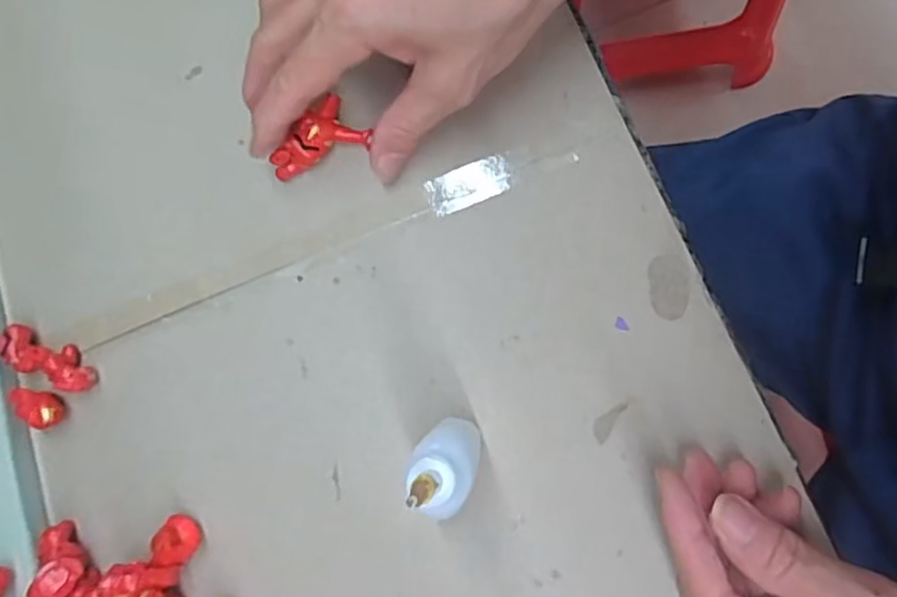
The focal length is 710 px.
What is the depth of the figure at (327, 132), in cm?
30.6
